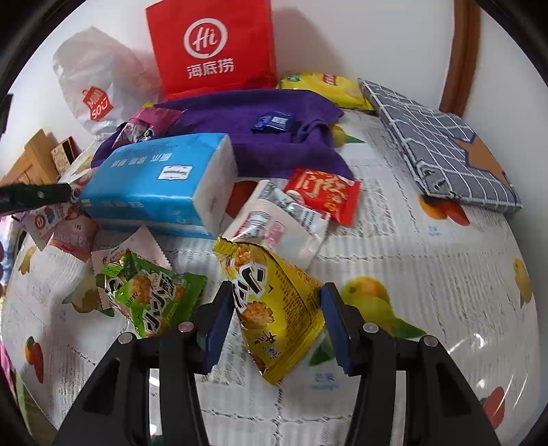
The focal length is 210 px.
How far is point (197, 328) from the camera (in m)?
0.074
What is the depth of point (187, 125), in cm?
30.6
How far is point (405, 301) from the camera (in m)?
0.134
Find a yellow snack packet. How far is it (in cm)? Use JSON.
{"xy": [276, 299], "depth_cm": 9.3}
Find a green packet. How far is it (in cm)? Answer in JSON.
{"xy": [157, 297], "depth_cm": 11.1}
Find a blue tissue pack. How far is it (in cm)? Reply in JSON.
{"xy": [172, 185], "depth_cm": 13.2}
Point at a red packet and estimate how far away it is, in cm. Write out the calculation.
Position in the image: (334, 194)
Endpoints: (287, 184), (357, 205)
Apparent span = √((357 - 287)² + (205 - 184)²) = 73 px
Actual span ≈ 6.5 cm
Depth = focal length · actual span / apparent span = 210 · 6.5 / 73 = 18.7 cm
